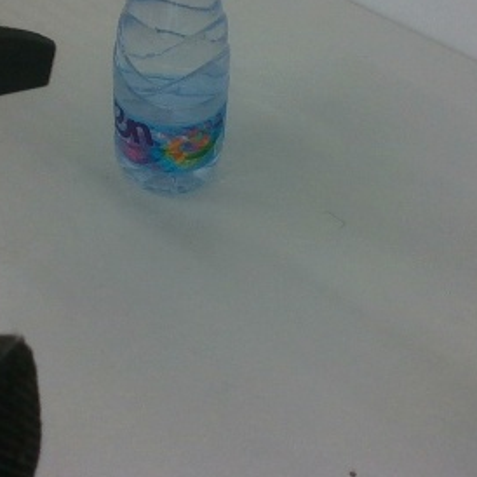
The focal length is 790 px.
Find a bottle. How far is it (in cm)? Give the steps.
Position in the image: (171, 37)
Opposite edges: (115, 50), (228, 50)
Span in the image = 228 - 115 = 113 px
Real span ≈ 6.1 cm
Distance = focal length · real span / span in the image = 790 · 6.1 / 113 = 42.6 cm
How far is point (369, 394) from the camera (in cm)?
40.5
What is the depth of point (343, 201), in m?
0.502
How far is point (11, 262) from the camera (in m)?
0.444
